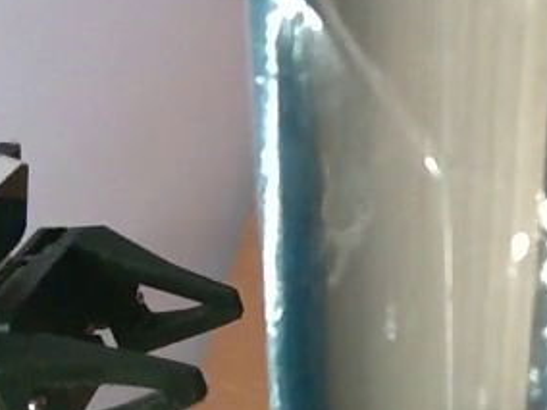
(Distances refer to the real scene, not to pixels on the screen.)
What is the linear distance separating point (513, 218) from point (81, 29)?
100.0 centimetres

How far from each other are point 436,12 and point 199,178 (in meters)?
0.979

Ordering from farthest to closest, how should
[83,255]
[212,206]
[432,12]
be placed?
[212,206] > [83,255] > [432,12]

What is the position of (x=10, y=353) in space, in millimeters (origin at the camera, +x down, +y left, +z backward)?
(57, 100, -314)

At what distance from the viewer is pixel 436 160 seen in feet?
0.181

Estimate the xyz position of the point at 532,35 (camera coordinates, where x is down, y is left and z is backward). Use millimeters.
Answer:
(-12, -19, -52)

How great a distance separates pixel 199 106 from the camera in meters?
1.034

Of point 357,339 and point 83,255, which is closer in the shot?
point 357,339

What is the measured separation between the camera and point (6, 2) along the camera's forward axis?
0.971m

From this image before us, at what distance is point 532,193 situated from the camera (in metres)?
0.055

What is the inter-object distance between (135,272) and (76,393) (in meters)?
0.057

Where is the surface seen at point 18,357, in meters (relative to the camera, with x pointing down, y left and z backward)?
(0.059, 0.097, -0.314)

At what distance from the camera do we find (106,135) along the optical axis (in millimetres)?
995

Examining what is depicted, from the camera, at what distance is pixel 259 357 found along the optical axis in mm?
782

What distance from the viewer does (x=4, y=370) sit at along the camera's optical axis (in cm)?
31.1

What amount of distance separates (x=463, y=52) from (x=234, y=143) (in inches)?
39.20

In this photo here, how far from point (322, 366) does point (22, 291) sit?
0.301 metres

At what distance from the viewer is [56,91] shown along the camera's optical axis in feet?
3.217

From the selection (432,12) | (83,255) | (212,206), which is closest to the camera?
(432,12)

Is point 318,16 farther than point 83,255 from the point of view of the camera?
No

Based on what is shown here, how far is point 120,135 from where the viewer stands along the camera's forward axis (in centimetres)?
100.0

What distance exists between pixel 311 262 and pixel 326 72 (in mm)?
15

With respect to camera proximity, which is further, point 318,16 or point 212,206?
point 212,206
